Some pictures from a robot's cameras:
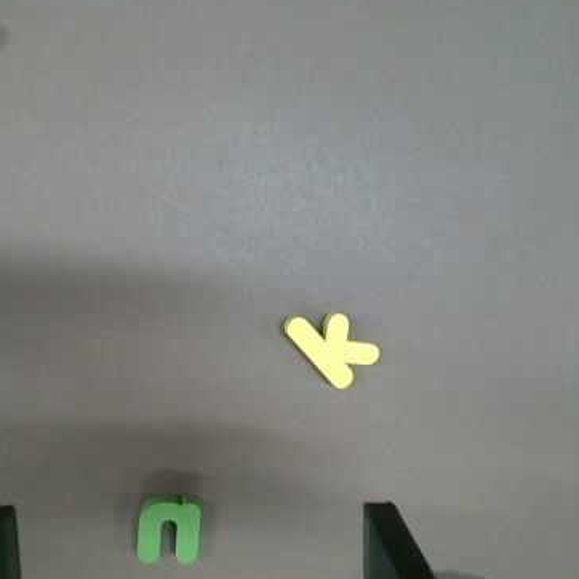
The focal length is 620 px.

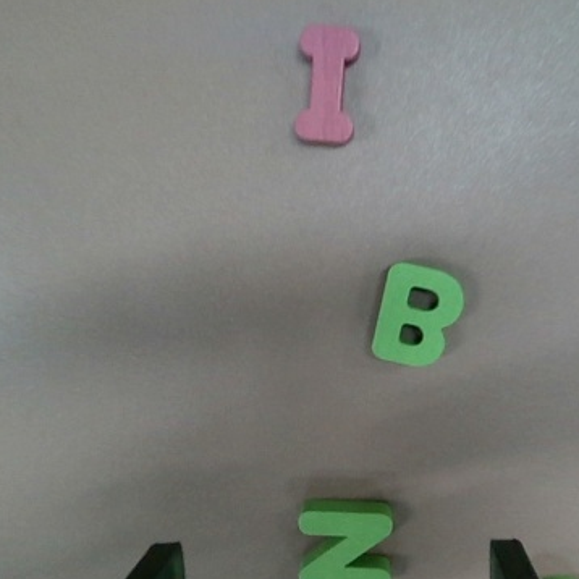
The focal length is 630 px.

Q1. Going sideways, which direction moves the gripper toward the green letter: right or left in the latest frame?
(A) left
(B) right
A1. B

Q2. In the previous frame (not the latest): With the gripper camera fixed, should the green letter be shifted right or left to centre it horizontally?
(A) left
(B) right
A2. B

